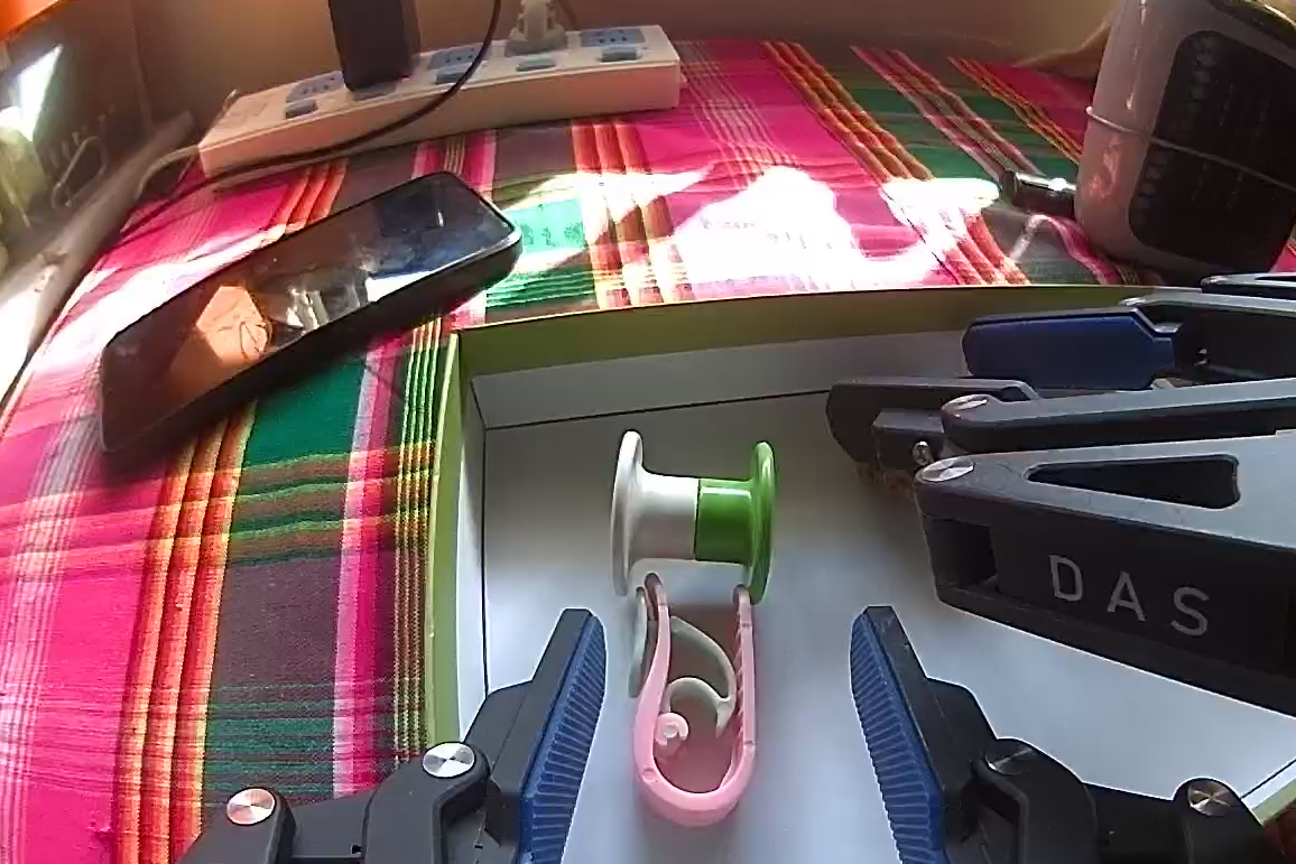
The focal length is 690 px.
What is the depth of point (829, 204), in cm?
26.2
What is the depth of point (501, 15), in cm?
38.5
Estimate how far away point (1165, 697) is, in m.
0.138
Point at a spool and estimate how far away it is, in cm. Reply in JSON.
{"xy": [710, 520], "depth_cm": 13.5}
